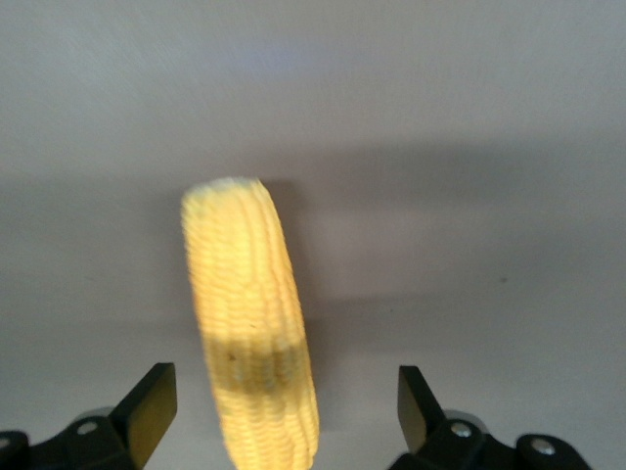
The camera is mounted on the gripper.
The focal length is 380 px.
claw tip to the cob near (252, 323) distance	0.03 meters
